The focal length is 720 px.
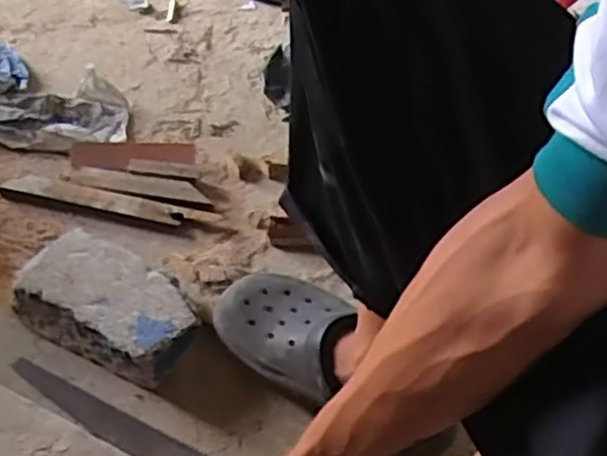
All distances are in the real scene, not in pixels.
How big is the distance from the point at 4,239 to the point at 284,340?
1.368ft

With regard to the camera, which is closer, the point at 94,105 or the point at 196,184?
the point at 196,184

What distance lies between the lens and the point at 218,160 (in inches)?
39.86

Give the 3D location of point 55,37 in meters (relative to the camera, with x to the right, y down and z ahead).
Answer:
(-0.420, -0.321, 1.178)

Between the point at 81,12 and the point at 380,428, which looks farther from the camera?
the point at 81,12

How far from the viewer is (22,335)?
81.7cm

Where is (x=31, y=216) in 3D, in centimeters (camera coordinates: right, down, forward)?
(-36.0, -1.5, 92.4)

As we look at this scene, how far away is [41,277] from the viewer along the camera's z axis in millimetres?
781

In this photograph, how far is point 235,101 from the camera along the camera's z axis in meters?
1.098

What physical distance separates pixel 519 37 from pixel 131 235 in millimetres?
584

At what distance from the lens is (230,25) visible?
123.3 centimetres

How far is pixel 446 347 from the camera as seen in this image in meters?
0.422

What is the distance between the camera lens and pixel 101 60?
114.0 centimetres

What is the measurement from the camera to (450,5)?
18.44 inches

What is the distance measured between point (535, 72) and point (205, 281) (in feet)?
1.626

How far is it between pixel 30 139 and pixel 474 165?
0.730m

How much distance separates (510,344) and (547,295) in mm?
40

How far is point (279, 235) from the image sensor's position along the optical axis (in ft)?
2.954

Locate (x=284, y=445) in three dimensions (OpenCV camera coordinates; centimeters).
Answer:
(-2.1, 22.7, 75.3)

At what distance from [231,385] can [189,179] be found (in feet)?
0.984

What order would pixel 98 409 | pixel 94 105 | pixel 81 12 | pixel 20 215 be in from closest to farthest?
pixel 98 409
pixel 20 215
pixel 94 105
pixel 81 12

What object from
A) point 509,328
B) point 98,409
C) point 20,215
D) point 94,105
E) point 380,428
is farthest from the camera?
point 94,105

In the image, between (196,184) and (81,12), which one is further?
(81,12)
